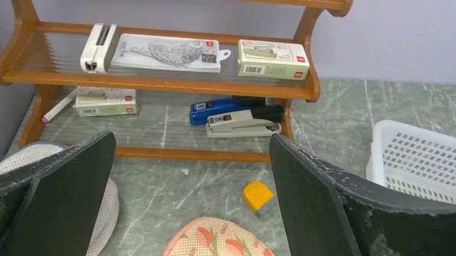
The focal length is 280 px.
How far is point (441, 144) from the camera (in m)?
0.48
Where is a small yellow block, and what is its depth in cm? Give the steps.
Pixel: (258, 197)
Opposite edges: (248, 205), (268, 188)
Apparent size = √((268 − 248)² + (205 − 188)²) = 26 px
Real size ≈ 4.5 cm
Distance from the camera = focal length × real size / apparent size = 280 × 4.5 / 26 = 48.5 cm
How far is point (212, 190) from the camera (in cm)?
49.5
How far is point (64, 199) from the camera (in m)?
0.10
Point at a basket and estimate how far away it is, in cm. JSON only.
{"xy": [424, 163], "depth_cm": 51.3}
